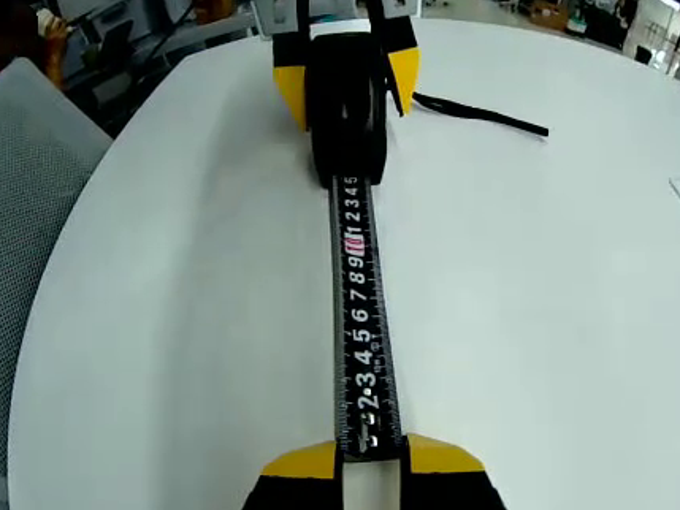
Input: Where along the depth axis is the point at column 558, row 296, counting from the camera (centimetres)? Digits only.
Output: 14.7
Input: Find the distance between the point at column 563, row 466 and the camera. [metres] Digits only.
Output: 0.098
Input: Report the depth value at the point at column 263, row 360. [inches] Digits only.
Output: 5.8
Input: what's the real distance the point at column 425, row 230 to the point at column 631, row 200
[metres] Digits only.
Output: 0.177
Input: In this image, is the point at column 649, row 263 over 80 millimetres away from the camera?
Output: Yes.
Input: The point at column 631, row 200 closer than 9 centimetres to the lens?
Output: No.
